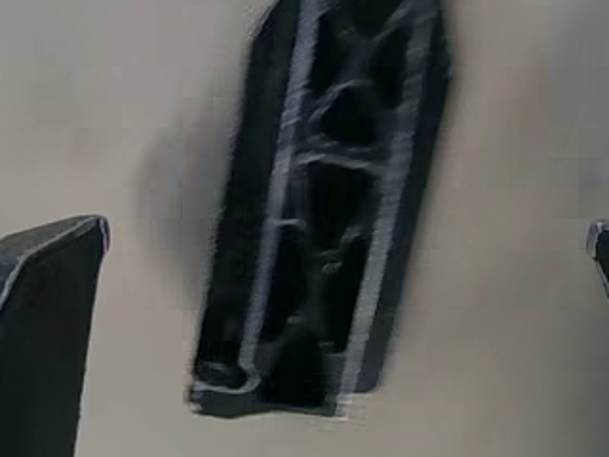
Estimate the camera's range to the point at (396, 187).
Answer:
About 100 mm.
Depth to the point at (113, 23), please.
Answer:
About 101 mm.
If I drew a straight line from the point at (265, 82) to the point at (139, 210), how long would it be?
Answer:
About 27 mm.
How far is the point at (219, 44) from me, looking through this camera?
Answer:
About 98 mm.
